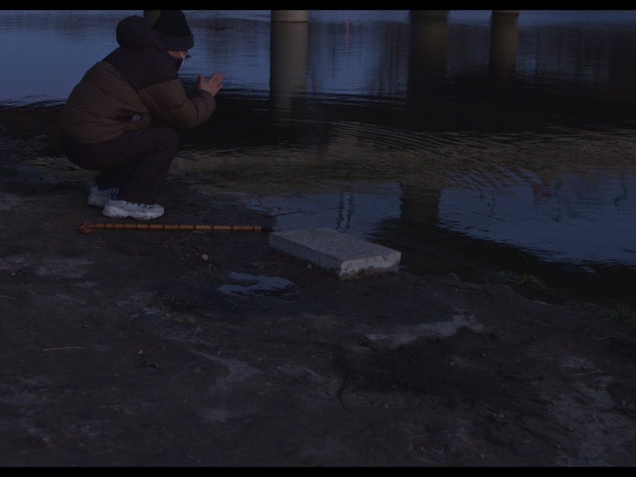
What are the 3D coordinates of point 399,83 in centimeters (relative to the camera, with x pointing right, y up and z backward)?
(145, 276, -1606)

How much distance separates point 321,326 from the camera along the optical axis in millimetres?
4863

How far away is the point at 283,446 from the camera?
11.8 feet

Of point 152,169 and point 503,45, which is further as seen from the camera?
point 503,45

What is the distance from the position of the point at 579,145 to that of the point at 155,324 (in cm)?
686

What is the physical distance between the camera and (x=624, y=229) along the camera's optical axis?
7.19 meters

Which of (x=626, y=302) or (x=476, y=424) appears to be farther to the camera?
(x=626, y=302)

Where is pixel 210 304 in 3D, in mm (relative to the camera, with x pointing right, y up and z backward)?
(-617, -383, -5158)

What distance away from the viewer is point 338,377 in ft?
13.9

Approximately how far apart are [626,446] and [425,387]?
0.90 metres

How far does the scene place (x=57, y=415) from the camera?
12.2ft

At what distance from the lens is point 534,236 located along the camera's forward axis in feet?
23.1

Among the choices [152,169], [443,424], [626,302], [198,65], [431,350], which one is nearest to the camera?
[443,424]

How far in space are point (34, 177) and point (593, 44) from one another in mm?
20448

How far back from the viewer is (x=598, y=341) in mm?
4879

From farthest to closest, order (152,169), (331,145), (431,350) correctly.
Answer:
(331,145), (152,169), (431,350)

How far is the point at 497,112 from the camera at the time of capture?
12.8 meters

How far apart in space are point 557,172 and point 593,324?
4120 mm

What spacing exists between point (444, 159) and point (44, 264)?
5.06 metres

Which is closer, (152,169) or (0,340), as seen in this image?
(0,340)

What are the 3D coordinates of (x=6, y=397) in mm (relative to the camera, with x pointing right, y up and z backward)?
(-1349, -688, -3842)

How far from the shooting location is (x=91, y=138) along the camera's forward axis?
6517 millimetres

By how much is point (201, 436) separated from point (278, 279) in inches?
84.9
